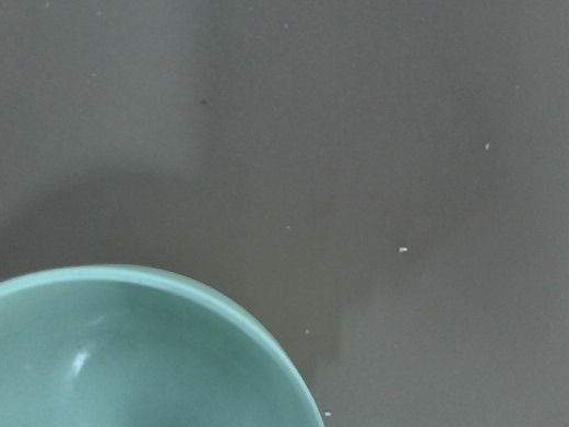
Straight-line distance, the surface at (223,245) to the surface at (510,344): 4.7 inches.
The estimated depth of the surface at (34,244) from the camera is 7.4 inches.
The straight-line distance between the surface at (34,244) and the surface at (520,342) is 7.5 inches.
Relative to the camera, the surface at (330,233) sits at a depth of 7.5 inches.
